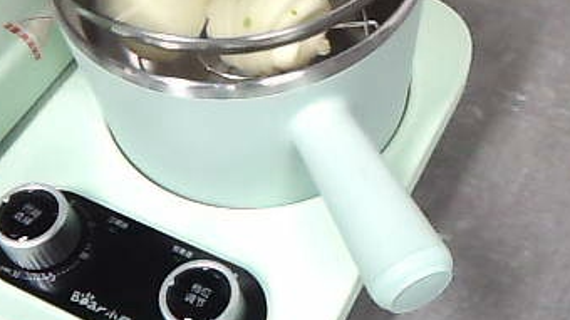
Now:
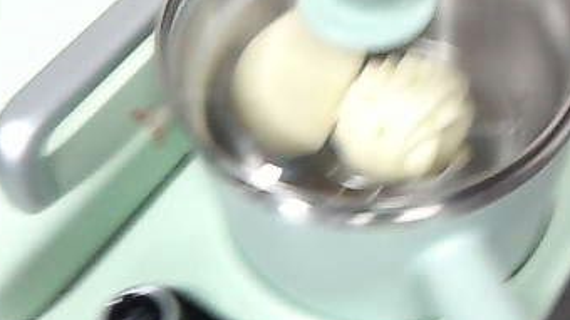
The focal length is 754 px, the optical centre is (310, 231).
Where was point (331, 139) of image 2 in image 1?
[204, 34]
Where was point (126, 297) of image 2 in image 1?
[16, 195]
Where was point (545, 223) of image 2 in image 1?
[405, 104]
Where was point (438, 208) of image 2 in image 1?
[302, 69]
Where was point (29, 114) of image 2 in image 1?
out of view
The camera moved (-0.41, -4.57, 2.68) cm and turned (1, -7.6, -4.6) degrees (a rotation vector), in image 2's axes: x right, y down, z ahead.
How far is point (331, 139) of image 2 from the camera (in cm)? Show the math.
Match in image 1: (204, 34)
Lens distortion: small
Without the rotation = (204, 34) rotated by (-1, 7.6, 4.6) degrees = (320, 46)
Disparity in y = 46 - 139 = -93 px
Pixels from centre = 46 - 231 = -185 px
Depth = (focal length * move down - pixels from centre * move ahead) / disparity = (754 * (-4.57) - (-185) * 2.68) / (-93) = (-3445.78 - (-495.8)) / (-93) = -2949.98 / (-93) = 31.7 cm
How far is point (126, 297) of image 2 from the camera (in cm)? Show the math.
Match in image 1: (16, 195)
Lens distortion: small
Without the rotation = (16, 195) rotated by (-1, 7.6, 4.6) degrees = (129, 191)
Disparity in y = 191 - 297 = -106 px
Pixels from centre = 191 - 231 = -40 px
Depth = (focal length * move down - pixels from centre * move ahead) / disparity = (754 * (-4.57) - (-40) * 2.68) / (-106) = (-3445.78 - (-107.2)) / (-106) = -3338.58 / (-106) = 31.5 cm
